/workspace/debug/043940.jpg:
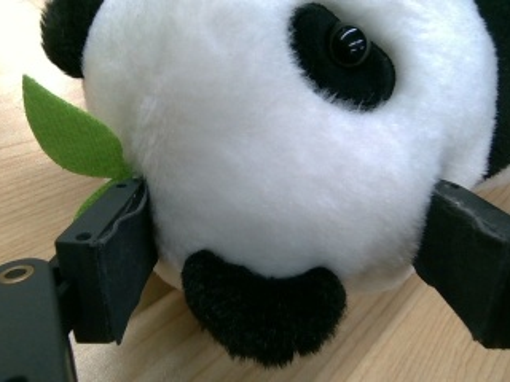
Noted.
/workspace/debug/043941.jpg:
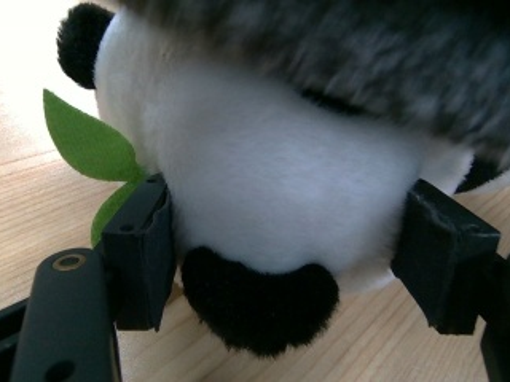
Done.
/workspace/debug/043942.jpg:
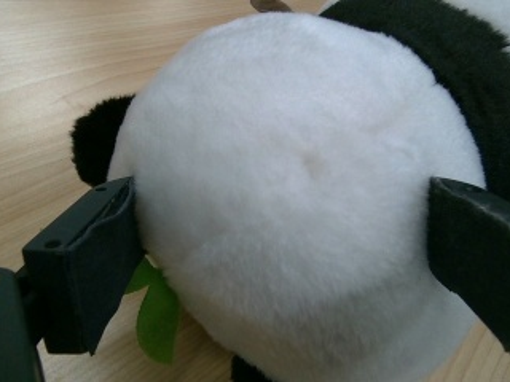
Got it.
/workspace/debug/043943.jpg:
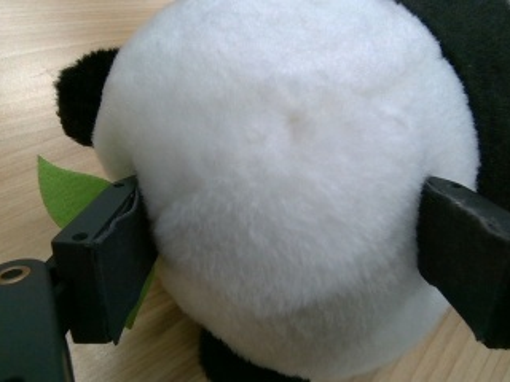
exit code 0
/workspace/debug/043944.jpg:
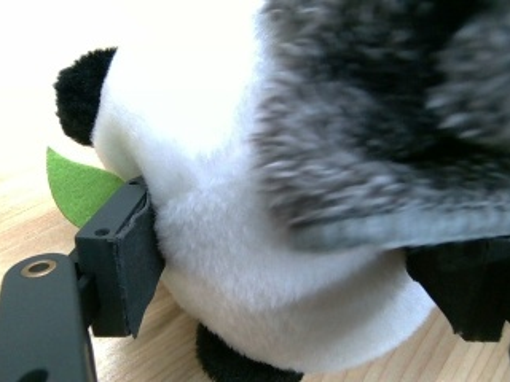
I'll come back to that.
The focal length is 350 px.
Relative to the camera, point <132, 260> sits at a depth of 0.07 m.
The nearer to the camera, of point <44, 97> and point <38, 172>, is point <38, 172>.
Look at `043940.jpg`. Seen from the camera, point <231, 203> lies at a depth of 0.09 m.
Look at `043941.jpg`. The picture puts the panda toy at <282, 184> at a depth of 0.08 m.
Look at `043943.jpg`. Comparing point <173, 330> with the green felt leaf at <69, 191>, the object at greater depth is point <173, 330>.
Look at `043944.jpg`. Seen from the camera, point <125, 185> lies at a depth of 0.09 m.
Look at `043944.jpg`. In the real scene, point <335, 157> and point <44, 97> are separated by 0.18 m, point to point.
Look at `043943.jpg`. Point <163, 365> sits 0.13 m from the camera.
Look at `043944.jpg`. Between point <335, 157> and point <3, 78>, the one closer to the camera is point <335, 157>.
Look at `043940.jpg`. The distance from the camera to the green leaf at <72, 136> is 0.09 m.
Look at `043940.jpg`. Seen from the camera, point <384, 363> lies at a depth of 0.13 m.
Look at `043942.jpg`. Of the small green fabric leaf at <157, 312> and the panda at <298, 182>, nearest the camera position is the panda.
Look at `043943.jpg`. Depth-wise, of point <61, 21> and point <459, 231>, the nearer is point <459, 231>.
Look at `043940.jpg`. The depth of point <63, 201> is 0.14 m.
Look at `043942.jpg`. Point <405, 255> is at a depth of 0.09 m.
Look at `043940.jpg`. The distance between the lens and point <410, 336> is 0.14 m.
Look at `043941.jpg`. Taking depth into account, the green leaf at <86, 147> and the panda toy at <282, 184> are 0.06 m apart.
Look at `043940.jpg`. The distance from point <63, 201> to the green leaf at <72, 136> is 0.06 m.
